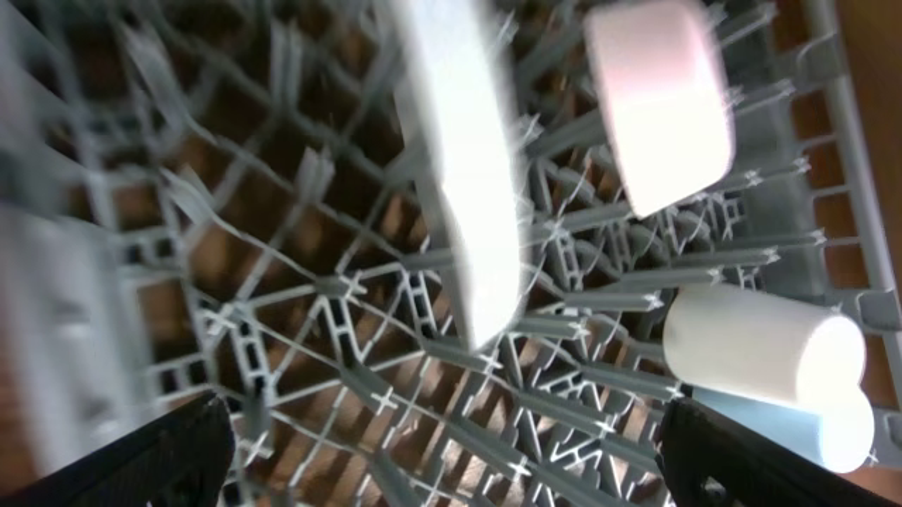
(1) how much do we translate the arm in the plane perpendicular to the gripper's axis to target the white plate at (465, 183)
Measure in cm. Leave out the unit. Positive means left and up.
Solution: [-0.5, 3.3]
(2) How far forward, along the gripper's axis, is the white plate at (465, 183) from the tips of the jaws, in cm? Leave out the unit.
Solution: 6.1
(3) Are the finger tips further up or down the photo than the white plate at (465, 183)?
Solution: down
